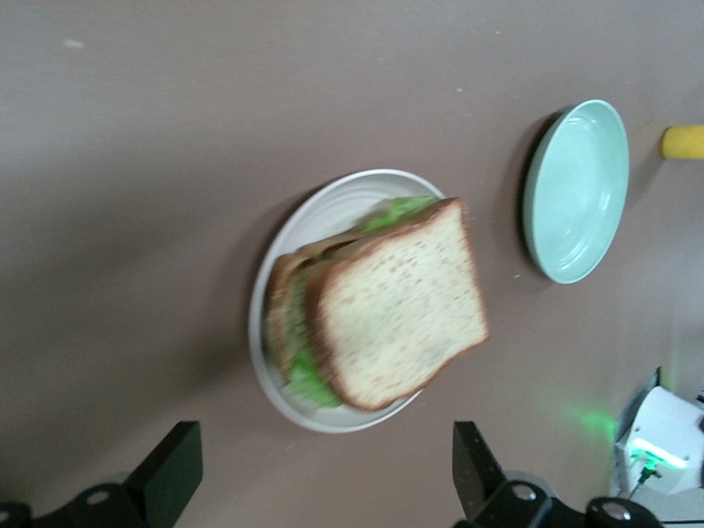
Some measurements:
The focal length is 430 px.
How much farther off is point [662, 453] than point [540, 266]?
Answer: 28.9 centimetres
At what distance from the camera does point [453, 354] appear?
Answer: 31.7 centimetres
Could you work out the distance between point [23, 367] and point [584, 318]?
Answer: 62.3 centimetres
